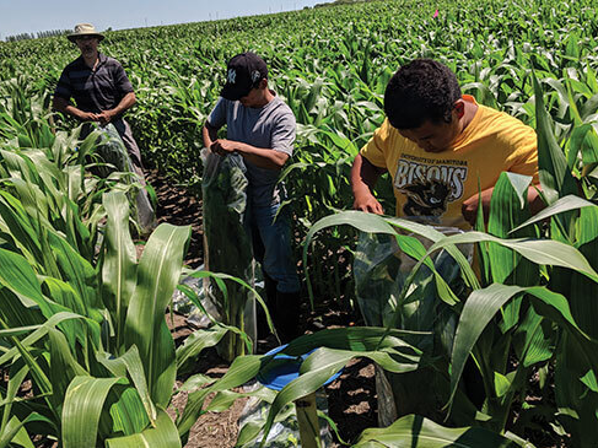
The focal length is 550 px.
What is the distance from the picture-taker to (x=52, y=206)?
229 cm

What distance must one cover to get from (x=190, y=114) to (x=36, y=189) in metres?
3.18

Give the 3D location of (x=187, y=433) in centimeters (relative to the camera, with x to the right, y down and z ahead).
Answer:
(-31, 58, 153)

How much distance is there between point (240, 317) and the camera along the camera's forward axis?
297cm

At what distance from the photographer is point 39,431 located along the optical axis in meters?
1.45

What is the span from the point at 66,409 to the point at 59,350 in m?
0.20

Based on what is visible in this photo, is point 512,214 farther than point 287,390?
Yes

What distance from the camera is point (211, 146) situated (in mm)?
2801

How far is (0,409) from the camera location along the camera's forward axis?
137cm

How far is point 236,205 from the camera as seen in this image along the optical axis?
2.82 meters

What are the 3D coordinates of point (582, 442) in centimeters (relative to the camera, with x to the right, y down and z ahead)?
(62, 48, 122)

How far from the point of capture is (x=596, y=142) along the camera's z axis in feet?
5.35

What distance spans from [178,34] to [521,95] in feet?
99.8

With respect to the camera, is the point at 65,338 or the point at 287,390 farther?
the point at 65,338

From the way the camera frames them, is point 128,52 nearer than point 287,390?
No

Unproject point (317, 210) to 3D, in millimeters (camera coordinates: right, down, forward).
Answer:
(113, -83, 3398)

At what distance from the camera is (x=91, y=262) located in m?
2.35

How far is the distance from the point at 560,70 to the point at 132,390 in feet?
13.6

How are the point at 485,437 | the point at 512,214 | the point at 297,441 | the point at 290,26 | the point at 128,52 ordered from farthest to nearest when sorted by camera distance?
the point at 290,26, the point at 128,52, the point at 297,441, the point at 512,214, the point at 485,437

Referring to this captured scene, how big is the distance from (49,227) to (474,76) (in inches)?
115

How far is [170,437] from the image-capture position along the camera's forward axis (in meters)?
1.23

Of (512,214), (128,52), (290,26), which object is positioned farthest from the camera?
(290,26)

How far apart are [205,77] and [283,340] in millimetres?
5308
